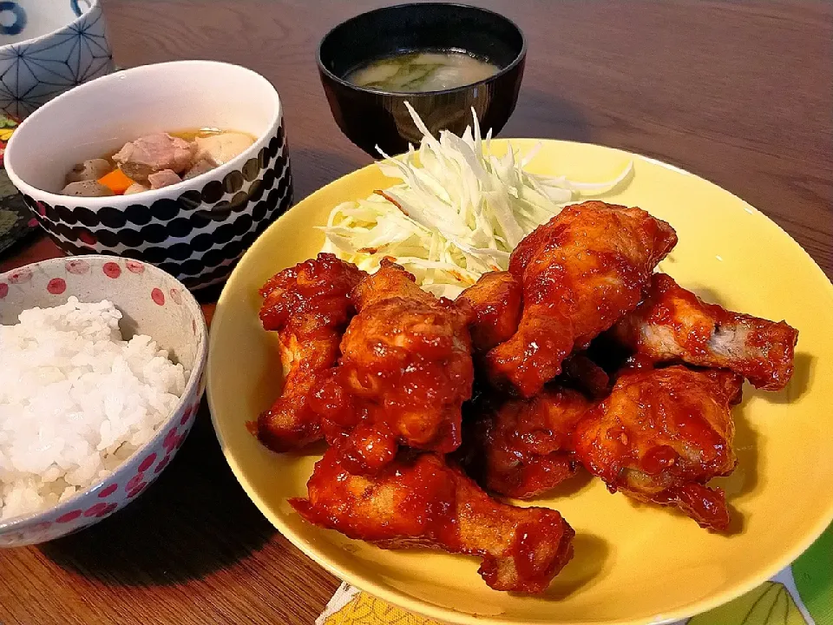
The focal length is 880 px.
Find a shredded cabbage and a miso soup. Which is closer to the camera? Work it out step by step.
Shredded cabbage: at (449, 209), depth ≈ 40.6 cm
Miso soup: at (423, 71), depth ≈ 45.4 cm
Depths: 40.6 < 45.4
Answer: shredded cabbage
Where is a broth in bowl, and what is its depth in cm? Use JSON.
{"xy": [156, 162], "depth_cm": 39.1}
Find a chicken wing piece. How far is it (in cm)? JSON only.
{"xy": [441, 518], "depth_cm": 28.3}
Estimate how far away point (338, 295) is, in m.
0.343
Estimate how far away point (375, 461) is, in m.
0.286
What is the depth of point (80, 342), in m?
0.340
